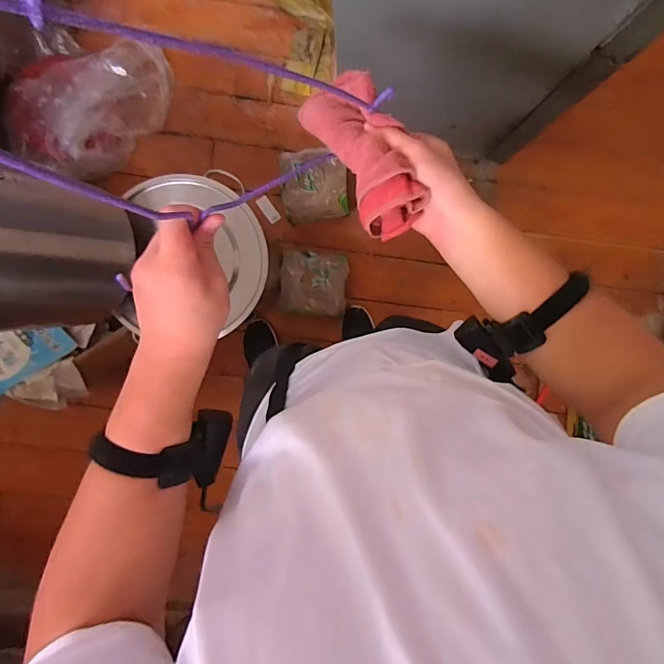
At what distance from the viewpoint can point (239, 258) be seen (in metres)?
1.049

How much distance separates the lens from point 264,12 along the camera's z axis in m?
1.367

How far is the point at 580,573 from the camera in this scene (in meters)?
0.192

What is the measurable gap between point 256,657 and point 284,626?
17 mm

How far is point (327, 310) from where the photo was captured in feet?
4.377

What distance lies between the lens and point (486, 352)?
16.90 inches

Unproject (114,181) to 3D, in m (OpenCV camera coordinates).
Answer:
(-0.704, -0.499, 1.404)

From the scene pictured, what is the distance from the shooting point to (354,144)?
1.352ft

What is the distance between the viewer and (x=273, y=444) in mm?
401

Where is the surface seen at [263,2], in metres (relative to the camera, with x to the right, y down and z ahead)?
(-0.228, -1.116, 1.363)

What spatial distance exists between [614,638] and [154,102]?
165.8 centimetres

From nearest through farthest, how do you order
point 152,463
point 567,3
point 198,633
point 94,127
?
1. point 198,633
2. point 152,463
3. point 567,3
4. point 94,127

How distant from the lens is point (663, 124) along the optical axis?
133.8cm

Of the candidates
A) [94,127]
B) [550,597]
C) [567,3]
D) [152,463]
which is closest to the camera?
[550,597]

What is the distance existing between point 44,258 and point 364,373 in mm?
729

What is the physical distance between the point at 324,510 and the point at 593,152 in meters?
1.592

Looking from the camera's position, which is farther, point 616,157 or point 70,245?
point 616,157

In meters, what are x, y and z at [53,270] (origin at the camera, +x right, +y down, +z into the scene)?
(-0.538, -0.125, 0.861)

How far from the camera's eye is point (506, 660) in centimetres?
18.1

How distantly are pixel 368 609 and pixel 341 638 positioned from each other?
0.017 m

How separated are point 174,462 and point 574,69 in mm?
1025

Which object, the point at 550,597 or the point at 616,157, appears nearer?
the point at 550,597

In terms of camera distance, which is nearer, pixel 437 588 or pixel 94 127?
pixel 437 588
